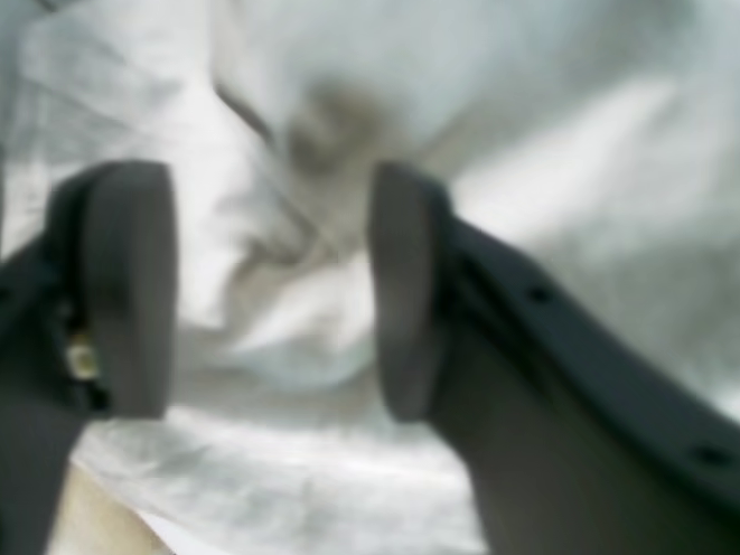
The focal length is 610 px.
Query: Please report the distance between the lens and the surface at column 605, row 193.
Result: ~17 cm
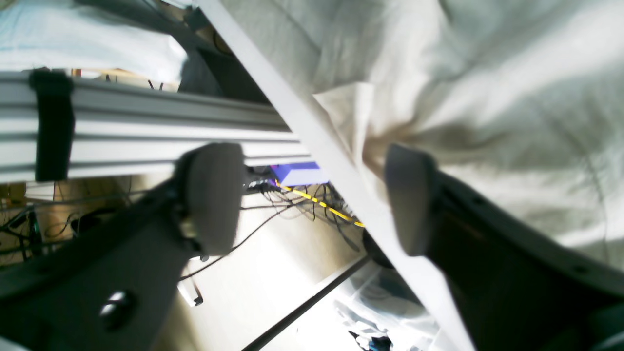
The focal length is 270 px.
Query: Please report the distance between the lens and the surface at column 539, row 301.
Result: ~5 cm
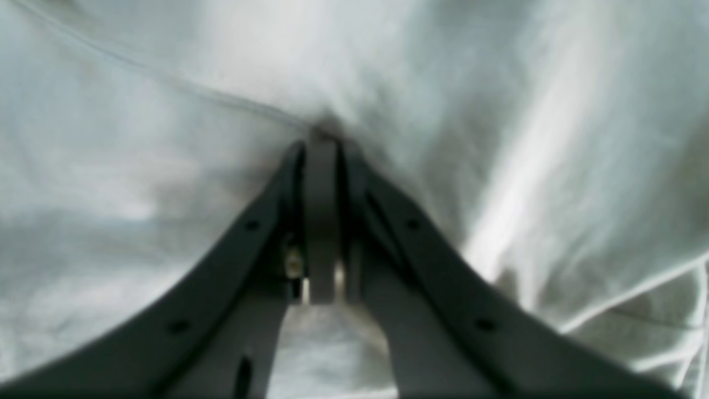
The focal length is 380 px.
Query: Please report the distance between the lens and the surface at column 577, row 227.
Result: ~12 cm
